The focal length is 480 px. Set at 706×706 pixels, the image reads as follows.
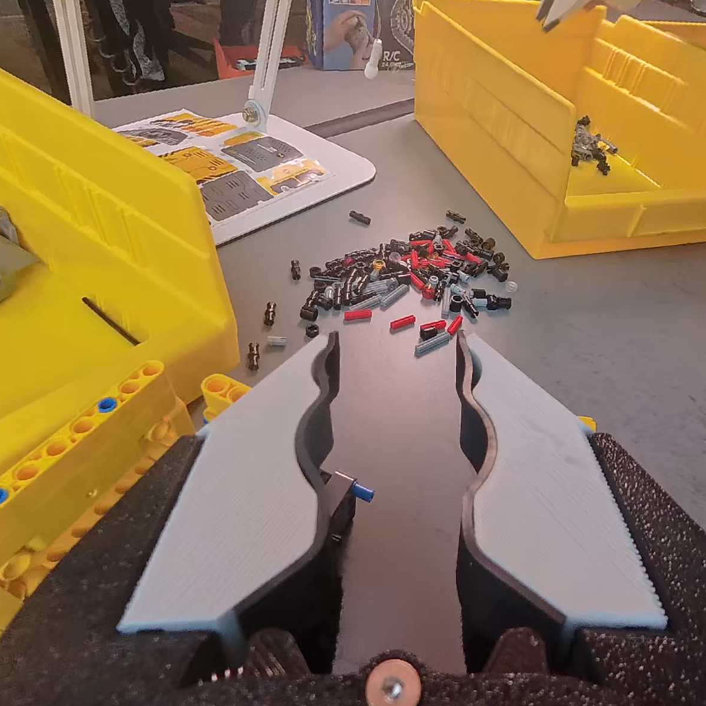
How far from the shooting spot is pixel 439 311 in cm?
29.3

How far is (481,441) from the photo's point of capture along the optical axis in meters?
0.099

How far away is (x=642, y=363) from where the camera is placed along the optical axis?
26.3cm

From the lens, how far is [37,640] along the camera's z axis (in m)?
0.063

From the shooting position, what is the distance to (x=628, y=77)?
46.0 cm

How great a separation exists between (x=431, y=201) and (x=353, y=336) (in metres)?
0.175

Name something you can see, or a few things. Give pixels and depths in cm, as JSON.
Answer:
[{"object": "yellow holed beam", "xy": [33, 469], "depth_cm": 13.1}]

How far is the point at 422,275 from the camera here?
31.1cm

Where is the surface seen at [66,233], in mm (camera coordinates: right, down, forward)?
(-138, -58, 262)

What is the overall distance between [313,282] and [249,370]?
8.2cm

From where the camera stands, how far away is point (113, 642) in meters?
0.062

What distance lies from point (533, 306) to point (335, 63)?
0.463 metres

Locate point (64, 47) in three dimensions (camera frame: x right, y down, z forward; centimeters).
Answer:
(-15.8, -17.1, 30.6)

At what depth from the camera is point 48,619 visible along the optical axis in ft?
0.214
